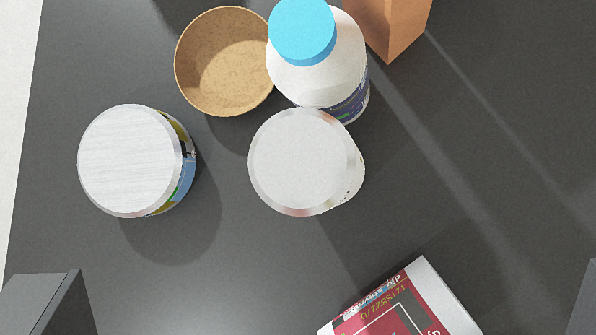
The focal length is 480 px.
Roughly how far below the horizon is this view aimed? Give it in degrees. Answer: 80
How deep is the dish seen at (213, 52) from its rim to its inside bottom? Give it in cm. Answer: 1.9
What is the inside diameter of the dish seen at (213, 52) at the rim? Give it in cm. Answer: 7.9
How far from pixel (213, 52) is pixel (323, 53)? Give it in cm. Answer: 17.8
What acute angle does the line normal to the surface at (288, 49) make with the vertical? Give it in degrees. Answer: 0
